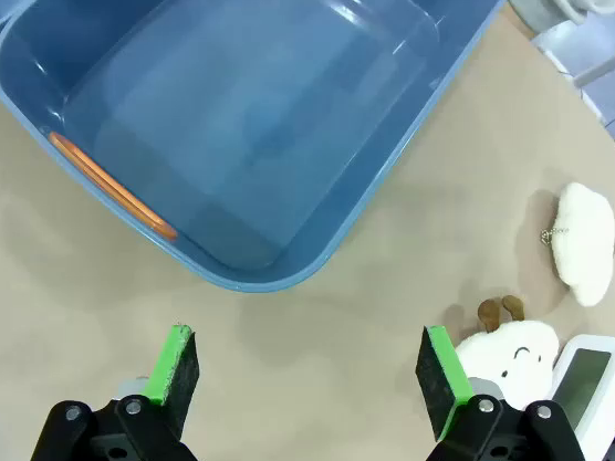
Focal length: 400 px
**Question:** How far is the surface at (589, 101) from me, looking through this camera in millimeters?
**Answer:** 1638 mm

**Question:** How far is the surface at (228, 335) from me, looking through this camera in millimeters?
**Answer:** 246 mm

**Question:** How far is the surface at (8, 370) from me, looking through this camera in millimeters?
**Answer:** 211 mm

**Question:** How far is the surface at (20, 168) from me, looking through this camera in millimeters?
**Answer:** 231 mm

